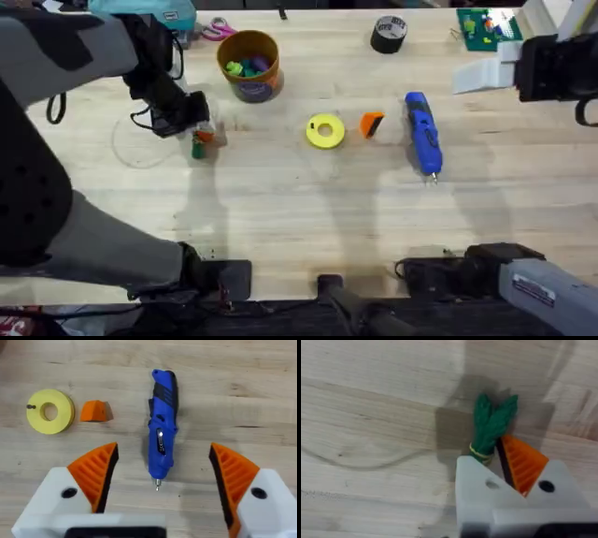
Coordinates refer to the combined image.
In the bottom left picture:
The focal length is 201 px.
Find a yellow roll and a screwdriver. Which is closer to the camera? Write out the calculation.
Yellow roll: pixel (50, 411), depth ≈ 41.2 cm
Screwdriver: pixel (163, 430), depth ≈ 37.2 cm
Comparison: 37.2 < 41.2
Answer: screwdriver
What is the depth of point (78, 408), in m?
0.414
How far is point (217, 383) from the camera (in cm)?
40.9
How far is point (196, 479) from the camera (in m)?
0.418
